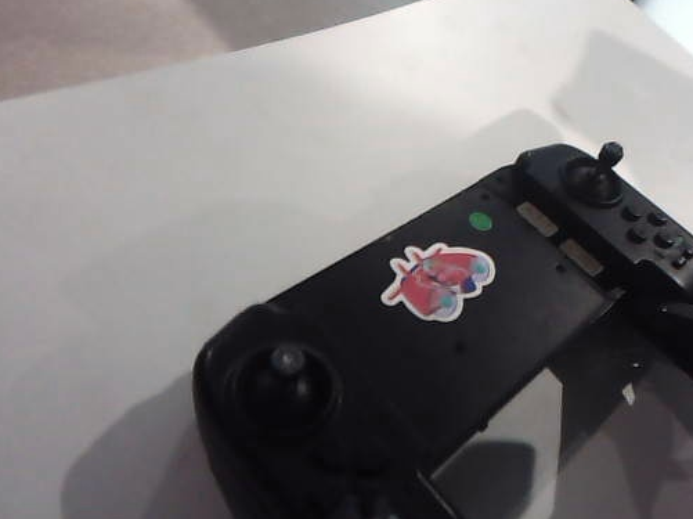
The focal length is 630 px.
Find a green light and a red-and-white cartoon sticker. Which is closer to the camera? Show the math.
Green light: pixel (482, 220), depth ≈ 26.6 cm
Red-and-white cartoon sticker: pixel (437, 277), depth ≈ 24.1 cm
Depths: 24.1 < 26.6
Closer: red-and-white cartoon sticker
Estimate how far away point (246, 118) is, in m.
0.295
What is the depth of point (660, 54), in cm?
44.4
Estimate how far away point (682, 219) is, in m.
0.353
